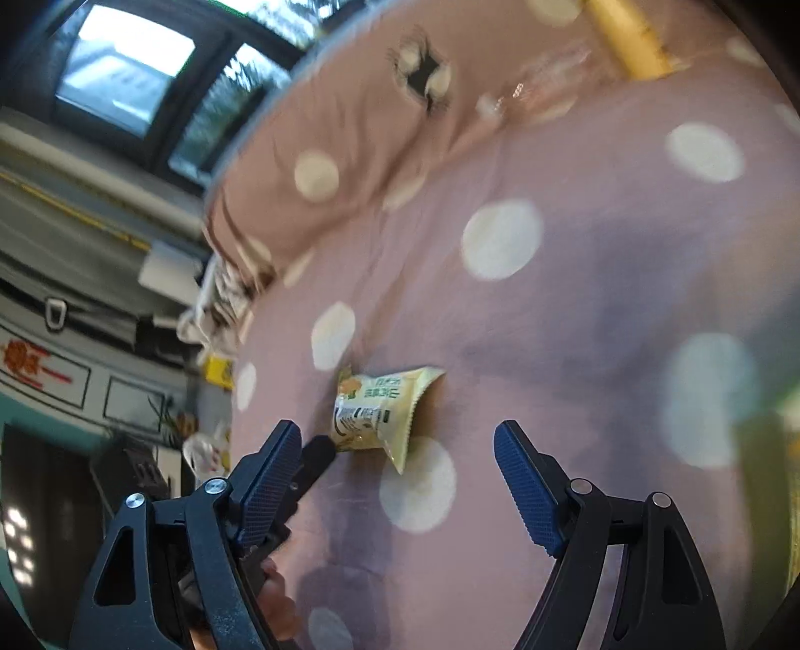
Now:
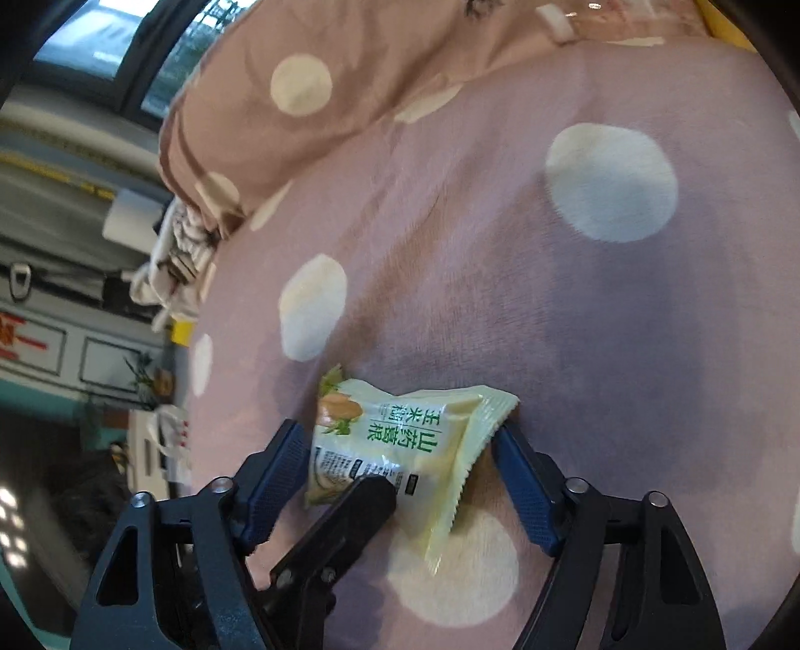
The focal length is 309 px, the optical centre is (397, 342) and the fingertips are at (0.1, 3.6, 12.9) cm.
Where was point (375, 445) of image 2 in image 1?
[368, 398]
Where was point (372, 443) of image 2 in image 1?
[366, 398]
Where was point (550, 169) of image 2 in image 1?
[464, 241]
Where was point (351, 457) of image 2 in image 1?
[355, 407]
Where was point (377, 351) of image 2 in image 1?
[373, 358]
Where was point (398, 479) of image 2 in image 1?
[379, 413]
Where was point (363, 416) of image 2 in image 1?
[362, 387]
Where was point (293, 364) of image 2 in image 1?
[320, 373]
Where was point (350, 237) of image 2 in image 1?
[356, 291]
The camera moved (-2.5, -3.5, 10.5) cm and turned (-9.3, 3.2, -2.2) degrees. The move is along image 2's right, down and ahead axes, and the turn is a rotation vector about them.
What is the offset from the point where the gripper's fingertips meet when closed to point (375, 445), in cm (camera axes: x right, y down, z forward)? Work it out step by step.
Same point in image 1: (368, 398)
Lens distortion: small
Corrected for the turn = (368, 398) rotated by (9.3, -3.2, 2.2) degrees = (350, 346)
Parallax in y = 346 - 445 = -99 px
Pixels from centre = 346 - 342 = 4 px
Depth = (focal length * move down - pixels from centre * move ahead) / parallax = (309 * (-3.5) - 4 * 10.5) / (-99) = (-1081.5 - 42) / (-99) = -1123.5 / (-99) = 11.3 cm
Right of the camera: about -0.9 cm
Down from the camera: about 3.9 cm
From the fingertips = (right, down, depth) - fingertips = (-0.9, 3.9, 11.3) - (0.1, 3.6, 12.9) = (-1.0, 0.3, -1.6) cm
If I closed now, would that point be between the fingertips? yes
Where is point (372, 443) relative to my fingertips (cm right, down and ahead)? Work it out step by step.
Same point in image 1: (366, 398)
Lens distortion: small
Corrected for the turn = (366, 398) rotated by (9.3, -3.2, 2.2) degrees = (348, 346)
Parallax in y = 346 - 443 = -97 px
Pixels from centre = 346 - 342 = 4 px
Depth = (focal length * move down - pixels from centre * move ahead) / parallax = (309 * (-3.5) - 4 * 10.5) / (-97) = (-1081.5 - 42) / (-97) = -1123.5 / (-97) = 11.6 cm
Right of the camera: about -1.0 cm
Down from the camera: about 3.9 cm
From the fingertips = (right, down, depth) - fingertips = (-1.0, 3.9, 11.6) - (0.1, 3.6, 12.9) = (-1.1, 0.3, -1.3) cm
If I closed now, would that point be between the fingertips? yes
